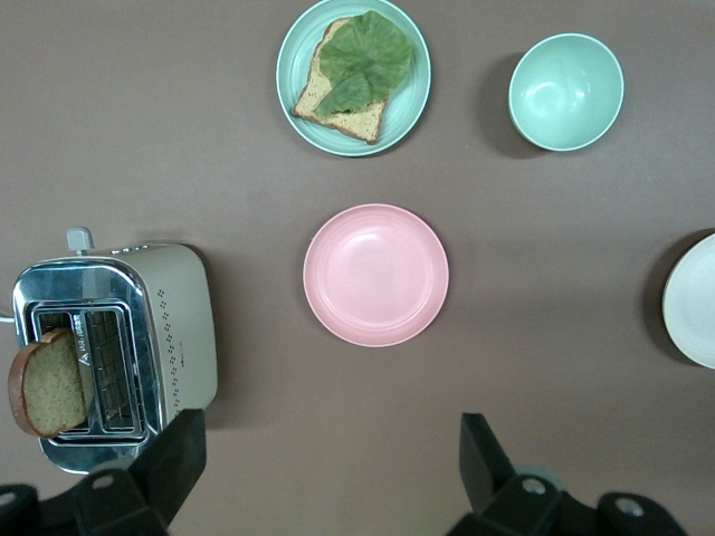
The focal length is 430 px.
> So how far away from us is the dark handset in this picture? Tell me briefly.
I can't spot any dark handset.
> is there a pale pink plate here
Yes or no?
Yes
